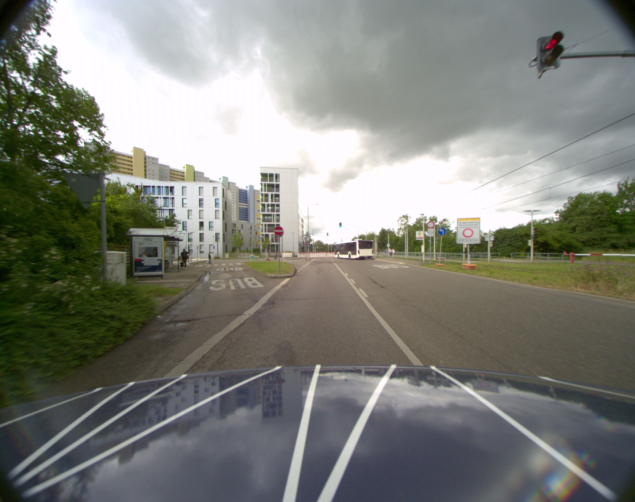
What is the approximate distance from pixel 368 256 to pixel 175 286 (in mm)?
25734

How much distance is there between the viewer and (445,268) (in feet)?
50.2

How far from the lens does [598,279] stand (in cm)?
673

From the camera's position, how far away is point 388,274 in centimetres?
1375

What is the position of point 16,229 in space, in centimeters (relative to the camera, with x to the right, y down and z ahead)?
(-585, -47, 432)

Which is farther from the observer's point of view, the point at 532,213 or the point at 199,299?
the point at 532,213

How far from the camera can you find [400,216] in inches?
2790

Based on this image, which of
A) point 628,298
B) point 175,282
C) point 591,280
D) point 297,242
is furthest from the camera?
point 297,242

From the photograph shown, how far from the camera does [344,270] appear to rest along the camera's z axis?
56.5ft

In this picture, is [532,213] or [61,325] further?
[532,213]

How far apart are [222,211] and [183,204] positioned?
9206 mm

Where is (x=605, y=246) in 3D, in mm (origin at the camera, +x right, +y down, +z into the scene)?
(48908, -1101, 38047)

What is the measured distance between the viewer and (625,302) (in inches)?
227

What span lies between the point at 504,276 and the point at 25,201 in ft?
52.4

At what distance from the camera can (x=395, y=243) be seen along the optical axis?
241 ft

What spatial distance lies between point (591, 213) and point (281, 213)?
62876 mm

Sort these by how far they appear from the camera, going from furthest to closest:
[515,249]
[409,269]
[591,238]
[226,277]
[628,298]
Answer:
[591,238]
[515,249]
[409,269]
[226,277]
[628,298]

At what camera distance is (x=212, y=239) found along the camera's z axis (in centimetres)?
5452

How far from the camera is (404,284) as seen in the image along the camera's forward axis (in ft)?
32.8

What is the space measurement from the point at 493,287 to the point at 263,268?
14733 mm

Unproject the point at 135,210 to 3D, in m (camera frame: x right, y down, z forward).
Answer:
(-11.84, -2.75, 14.43)

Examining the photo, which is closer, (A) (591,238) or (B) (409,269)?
(B) (409,269)

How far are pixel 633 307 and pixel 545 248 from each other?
4434cm
